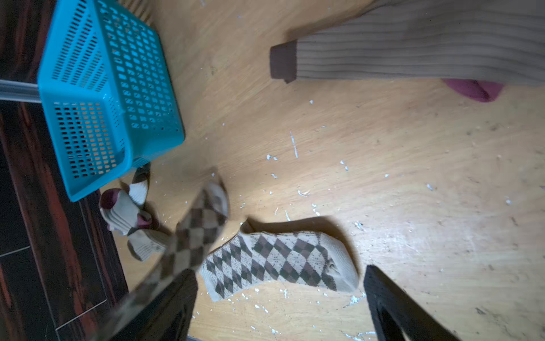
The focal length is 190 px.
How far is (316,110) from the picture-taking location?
21.4 centimetres

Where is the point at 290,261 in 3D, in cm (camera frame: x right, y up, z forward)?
(2.2, -11.6, 25.9)

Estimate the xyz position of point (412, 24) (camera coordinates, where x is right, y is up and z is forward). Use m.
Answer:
(0.112, 0.110, 0.154)

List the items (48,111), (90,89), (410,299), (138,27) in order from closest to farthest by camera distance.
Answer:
(410,299) → (138,27) → (48,111) → (90,89)

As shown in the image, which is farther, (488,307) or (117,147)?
(117,147)

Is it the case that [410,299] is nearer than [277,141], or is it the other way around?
[410,299]

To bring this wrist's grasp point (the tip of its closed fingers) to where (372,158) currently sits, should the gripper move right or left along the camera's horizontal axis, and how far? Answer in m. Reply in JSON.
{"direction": "right", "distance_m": 0.098}

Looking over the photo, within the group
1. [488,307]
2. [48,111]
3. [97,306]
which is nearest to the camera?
[488,307]

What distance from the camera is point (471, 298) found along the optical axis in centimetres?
16.8

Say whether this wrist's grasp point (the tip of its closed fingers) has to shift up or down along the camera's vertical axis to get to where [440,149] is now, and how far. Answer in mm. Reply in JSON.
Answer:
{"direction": "up", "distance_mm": 67}

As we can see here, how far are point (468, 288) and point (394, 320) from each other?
6.28 inches

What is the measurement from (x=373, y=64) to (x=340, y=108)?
0.045 meters

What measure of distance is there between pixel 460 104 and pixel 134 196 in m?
0.578

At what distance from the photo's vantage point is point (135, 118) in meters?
0.257

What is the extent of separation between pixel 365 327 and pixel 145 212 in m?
0.476

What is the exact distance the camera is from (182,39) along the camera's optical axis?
309mm

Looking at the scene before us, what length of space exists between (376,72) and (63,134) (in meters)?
0.603

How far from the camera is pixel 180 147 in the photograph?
0.354 metres

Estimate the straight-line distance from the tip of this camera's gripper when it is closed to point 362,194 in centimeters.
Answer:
14.4

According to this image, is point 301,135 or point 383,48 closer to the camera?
point 383,48

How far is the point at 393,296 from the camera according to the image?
2.88 inches

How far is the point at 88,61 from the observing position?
14.92 inches

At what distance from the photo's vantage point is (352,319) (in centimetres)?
22.9

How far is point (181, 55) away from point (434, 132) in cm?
36.1

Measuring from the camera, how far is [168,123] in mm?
310

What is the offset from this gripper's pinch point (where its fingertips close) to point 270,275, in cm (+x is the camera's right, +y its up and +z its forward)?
(-0.7, -9.4, 18.4)

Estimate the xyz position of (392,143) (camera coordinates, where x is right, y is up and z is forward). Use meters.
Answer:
(0.112, 0.023, 0.182)
